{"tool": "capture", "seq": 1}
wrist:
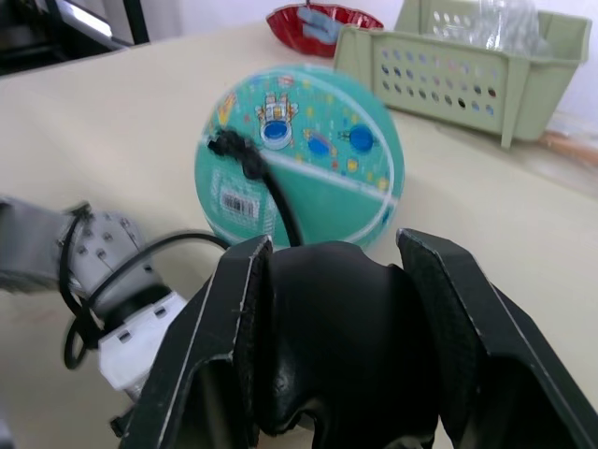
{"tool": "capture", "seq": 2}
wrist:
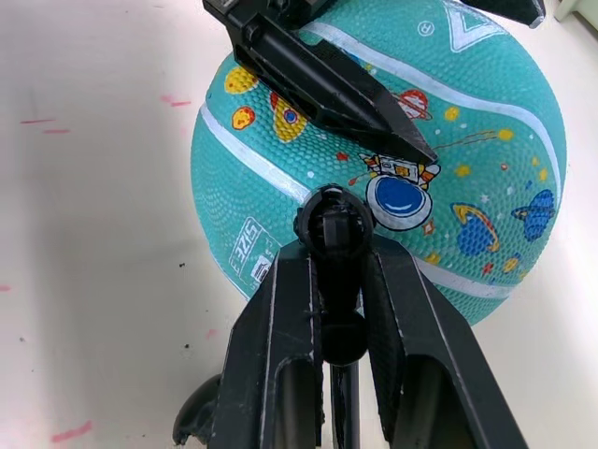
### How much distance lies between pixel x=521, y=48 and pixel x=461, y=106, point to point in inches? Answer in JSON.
{"estimate_in": 1.6}

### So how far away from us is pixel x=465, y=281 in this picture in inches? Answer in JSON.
{"estimate_in": 4.6}

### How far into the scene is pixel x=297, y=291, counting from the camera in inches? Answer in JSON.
{"estimate_in": 2.8}

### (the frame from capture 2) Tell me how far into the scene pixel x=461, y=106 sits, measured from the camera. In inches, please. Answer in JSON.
{"estimate_in": 4.9}

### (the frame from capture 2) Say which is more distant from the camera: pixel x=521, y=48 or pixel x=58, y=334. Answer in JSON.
{"estimate": "pixel x=58, y=334"}

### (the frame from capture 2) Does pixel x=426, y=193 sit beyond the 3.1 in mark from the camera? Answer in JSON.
{"estimate": true}

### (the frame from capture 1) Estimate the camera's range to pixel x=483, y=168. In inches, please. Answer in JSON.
{"estimate_in": 17.6}

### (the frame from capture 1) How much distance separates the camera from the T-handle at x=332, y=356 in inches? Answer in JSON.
{"estimate_in": 2.6}

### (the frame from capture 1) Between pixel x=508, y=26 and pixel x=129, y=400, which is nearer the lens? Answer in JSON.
{"estimate": "pixel x=129, y=400"}

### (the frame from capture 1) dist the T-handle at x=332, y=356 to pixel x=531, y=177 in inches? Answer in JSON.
{"estimate_in": 18.3}

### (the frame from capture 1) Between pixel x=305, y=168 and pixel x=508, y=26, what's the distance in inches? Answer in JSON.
{"estimate_in": 16.0}

